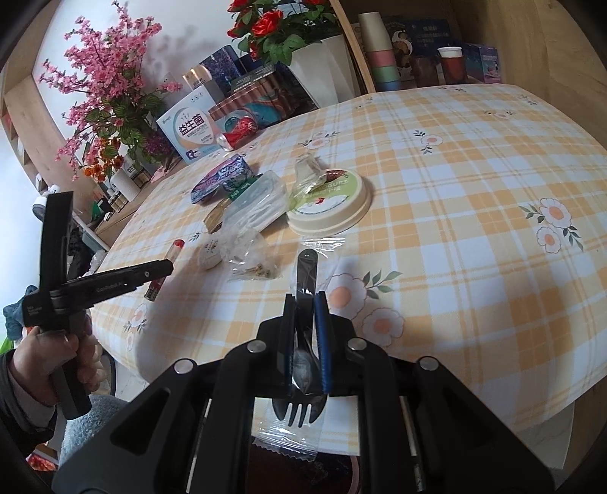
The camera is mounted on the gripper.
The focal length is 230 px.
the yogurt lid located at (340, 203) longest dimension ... 7.8 centimeters.
